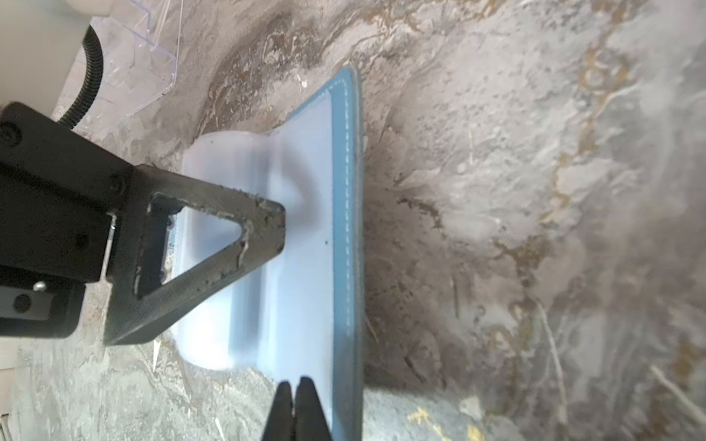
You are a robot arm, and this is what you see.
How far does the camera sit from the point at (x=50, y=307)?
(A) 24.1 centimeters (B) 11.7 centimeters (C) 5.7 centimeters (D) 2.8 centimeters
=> B
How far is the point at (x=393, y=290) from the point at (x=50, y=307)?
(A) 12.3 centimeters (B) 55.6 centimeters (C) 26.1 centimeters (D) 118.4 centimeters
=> A
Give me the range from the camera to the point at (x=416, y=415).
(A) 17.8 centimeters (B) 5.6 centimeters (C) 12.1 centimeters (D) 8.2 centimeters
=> C
